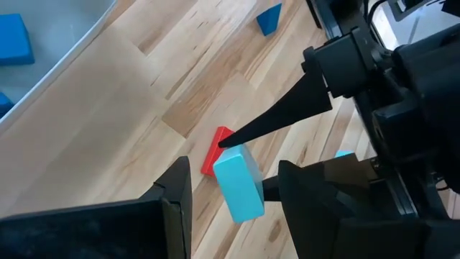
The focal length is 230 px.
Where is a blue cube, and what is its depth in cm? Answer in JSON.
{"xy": [16, 55], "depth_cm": 17.2}
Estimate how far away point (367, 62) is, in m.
0.126
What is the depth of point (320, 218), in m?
0.067
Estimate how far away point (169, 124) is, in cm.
26.2
